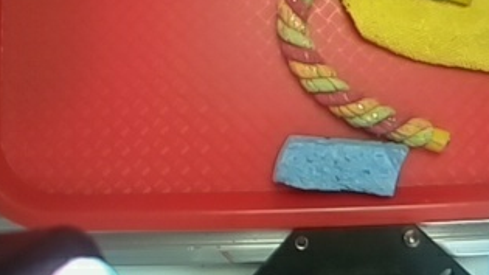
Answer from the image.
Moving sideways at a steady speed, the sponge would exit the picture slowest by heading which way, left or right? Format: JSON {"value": "left"}
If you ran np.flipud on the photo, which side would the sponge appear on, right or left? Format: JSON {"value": "right"}
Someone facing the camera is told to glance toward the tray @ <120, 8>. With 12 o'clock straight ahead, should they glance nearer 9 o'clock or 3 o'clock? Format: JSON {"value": "3 o'clock"}
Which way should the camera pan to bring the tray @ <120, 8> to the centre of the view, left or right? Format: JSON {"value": "left"}
